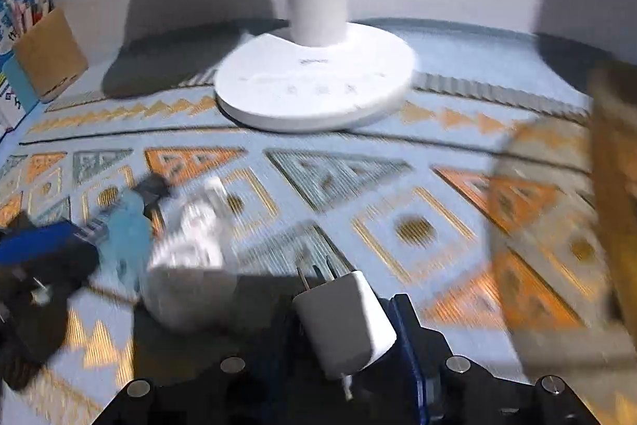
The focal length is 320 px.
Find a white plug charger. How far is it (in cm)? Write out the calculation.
Location: (345, 324)
Edges: (310, 343), (382, 306)
Apparent size = sqrt((382 - 310)**2 + (343 - 306)**2) = 81 px
Real size ~ 2.7 cm
Depth = focal length * real size / apparent size = 320 * 2.7 / 81 = 10.7 cm
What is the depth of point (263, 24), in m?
0.291
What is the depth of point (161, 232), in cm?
14.5
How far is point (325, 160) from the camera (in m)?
0.180
